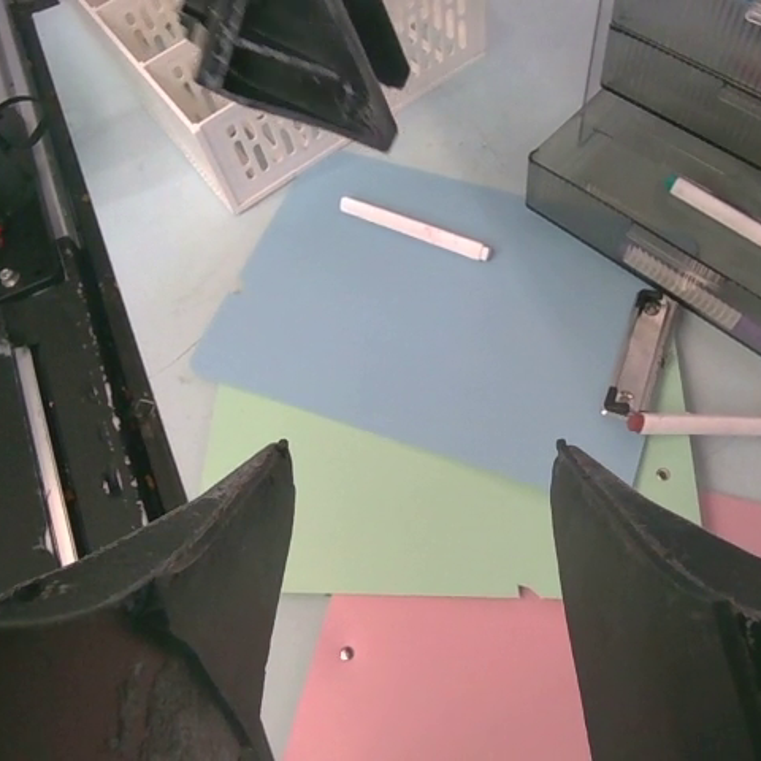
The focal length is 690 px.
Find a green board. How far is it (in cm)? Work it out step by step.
Location: (417, 508)
Edges: (356, 593), (403, 446)
Size in the image = √((403 − 356)² + (593 − 446)²) = 154 px
Physical size ≈ 9.3 cm
Depth = focal length × physical size / size in the image = 690 × 9.3 / 154 = 41.7 cm
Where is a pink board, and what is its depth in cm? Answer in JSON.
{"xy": [449, 684], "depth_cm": 38.0}
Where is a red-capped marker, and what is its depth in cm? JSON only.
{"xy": [720, 424], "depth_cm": 41.4}
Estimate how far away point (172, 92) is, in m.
0.51
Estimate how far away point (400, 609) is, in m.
0.40
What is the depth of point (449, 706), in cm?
37.6
